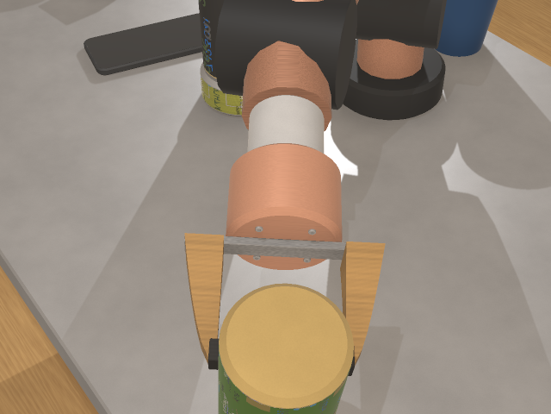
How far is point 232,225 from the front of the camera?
1.816 ft

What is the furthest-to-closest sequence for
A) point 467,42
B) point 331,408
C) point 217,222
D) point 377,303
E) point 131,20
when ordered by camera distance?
point 131,20 → point 467,42 → point 217,222 → point 377,303 → point 331,408

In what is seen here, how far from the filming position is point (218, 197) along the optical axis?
0.76 m

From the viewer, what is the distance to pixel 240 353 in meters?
0.46

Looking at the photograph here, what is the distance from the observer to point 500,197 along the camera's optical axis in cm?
75.9

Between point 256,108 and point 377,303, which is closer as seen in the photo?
point 256,108

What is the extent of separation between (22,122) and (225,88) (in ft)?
0.93

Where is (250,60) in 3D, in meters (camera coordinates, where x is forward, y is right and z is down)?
(0.633, -0.019, -0.107)

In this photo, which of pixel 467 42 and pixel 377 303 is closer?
pixel 377 303

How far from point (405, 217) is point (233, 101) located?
0.21 m

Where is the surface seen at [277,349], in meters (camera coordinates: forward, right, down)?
(0.464, 0.001, 0.077)

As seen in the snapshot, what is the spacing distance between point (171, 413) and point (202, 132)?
320mm

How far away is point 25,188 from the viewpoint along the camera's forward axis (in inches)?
30.54

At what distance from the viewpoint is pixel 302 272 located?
69.5 cm

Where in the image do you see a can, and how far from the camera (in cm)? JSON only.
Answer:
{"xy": [283, 353], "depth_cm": 46.3}

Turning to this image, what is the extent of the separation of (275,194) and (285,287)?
0.255ft

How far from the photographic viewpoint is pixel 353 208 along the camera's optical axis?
0.75m

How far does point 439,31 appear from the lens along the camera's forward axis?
31.61 inches
